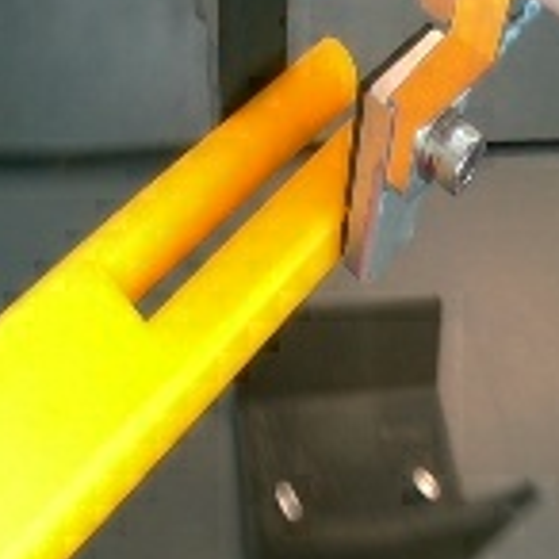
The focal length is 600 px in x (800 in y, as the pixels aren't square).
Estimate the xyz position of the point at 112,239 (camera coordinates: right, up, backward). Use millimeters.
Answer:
(-37, 7, -132)

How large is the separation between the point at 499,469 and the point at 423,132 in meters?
0.26

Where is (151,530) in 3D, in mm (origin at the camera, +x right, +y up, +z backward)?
(-66, -97, -304)

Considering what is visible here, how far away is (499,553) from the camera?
320mm

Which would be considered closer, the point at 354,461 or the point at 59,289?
the point at 59,289

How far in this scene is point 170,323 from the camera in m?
0.13

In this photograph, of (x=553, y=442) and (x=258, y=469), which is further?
(x=553, y=442)

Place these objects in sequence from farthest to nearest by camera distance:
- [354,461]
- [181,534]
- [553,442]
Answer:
[553,442]
[354,461]
[181,534]

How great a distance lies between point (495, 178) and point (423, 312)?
0.15 meters

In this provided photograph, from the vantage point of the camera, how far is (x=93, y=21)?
38.9 cm

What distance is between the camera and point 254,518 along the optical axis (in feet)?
1.00

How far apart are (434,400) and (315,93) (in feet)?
0.73

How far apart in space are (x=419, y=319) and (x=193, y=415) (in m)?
0.23

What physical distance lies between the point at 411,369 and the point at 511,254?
11.7cm

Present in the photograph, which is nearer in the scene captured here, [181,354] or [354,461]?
[181,354]

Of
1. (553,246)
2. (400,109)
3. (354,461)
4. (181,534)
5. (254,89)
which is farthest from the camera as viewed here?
(553,246)

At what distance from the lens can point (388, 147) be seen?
0.388 feet

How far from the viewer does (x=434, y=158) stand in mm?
119

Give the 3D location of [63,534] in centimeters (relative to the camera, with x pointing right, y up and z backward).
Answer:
(-3.9, -3.4, -10.5)

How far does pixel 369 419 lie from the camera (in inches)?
13.35

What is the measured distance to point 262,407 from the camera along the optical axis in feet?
1.10

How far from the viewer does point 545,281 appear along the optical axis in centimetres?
40.7

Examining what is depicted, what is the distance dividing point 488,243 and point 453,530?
19.3cm
